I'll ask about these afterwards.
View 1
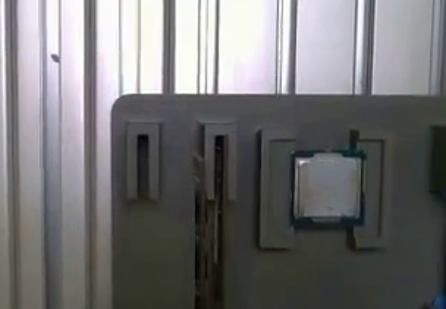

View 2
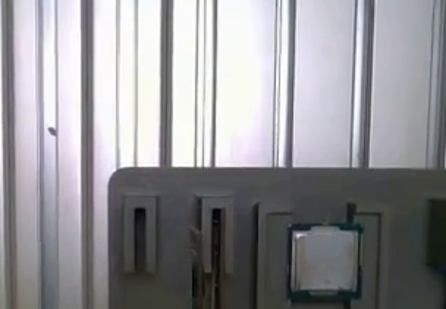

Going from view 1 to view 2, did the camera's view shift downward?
no
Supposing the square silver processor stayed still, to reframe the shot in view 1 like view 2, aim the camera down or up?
up
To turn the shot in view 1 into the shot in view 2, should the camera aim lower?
no
